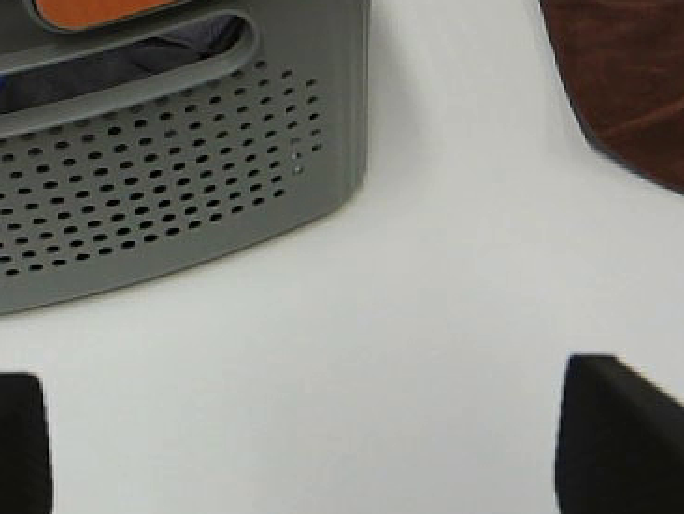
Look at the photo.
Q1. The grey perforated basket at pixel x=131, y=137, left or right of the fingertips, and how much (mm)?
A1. About 60 millimetres to the left.

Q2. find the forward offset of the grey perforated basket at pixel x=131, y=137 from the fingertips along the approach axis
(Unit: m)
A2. Approximately 0.243 metres.

